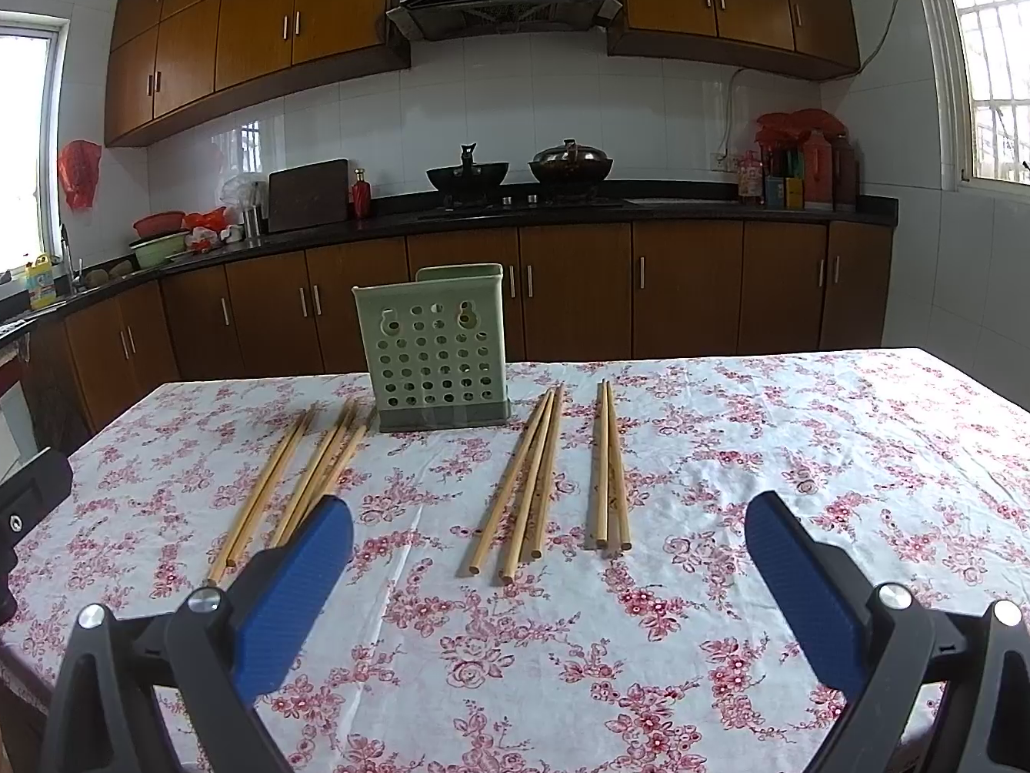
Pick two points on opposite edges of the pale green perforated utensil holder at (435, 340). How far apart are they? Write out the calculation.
Real size ≈ 12.6 cm
Edges: (365, 352), (504, 343)
Apparent size = √((504 - 365)² + (352 - 343)²) = 139 px
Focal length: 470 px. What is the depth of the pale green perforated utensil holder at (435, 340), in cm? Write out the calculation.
Depth = focal length · real size / apparent size = 470 · 12.6 / 139 = 42.6 cm
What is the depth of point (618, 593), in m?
0.245
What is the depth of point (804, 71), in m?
1.676
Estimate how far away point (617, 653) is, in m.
0.206
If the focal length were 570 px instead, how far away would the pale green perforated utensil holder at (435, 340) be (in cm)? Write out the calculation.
Depth = focal length · real size / apparent size = 570 · 12.6 / 139 = 51.7 cm
